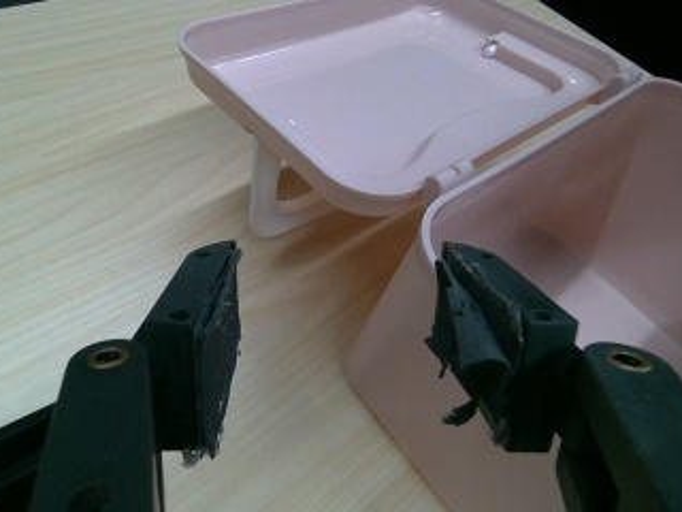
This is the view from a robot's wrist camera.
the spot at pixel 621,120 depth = 26.9 centimetres.
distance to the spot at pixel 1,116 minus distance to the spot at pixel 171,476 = 9.2 centimetres.
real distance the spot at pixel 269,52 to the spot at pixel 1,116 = 20.1 centimetres.
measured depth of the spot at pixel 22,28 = 35.5 centimetres.
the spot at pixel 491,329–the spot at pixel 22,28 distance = 44.2 centimetres.
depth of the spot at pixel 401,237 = 32.6 centimetres.
